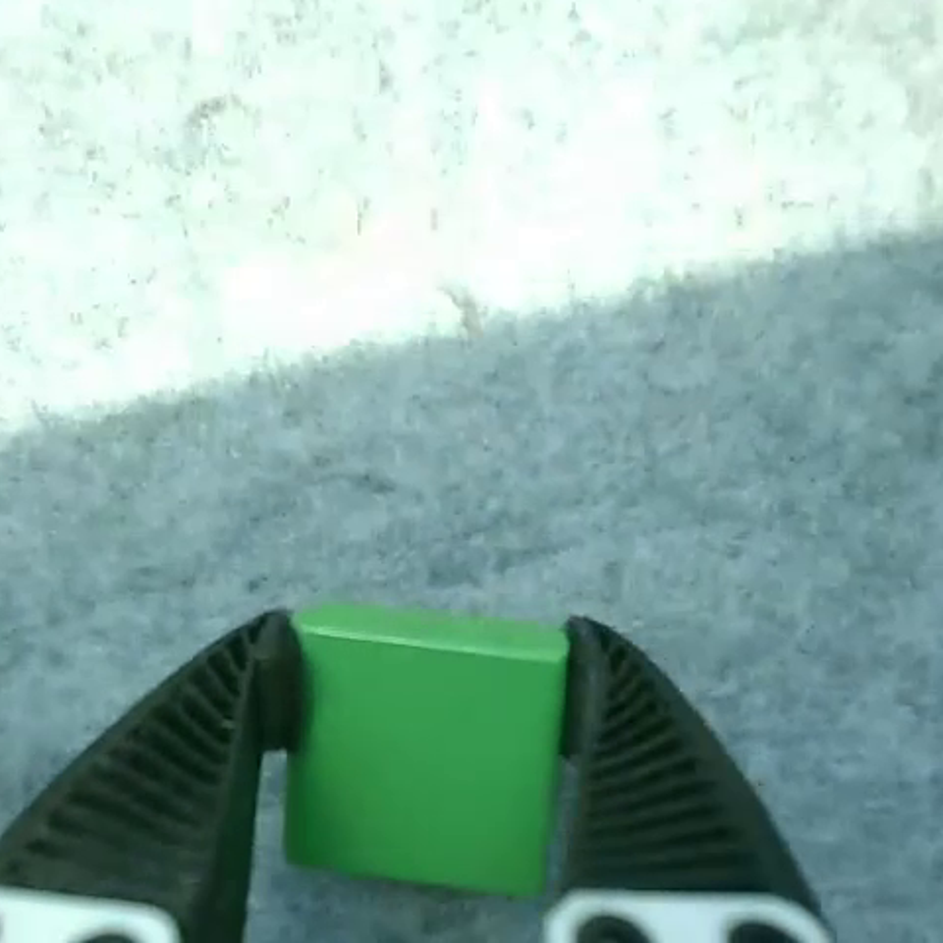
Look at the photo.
- Measure the width of the green square from the image. No need to be exact. Answer in a sentence.
- The width of the green square is 35 mm.
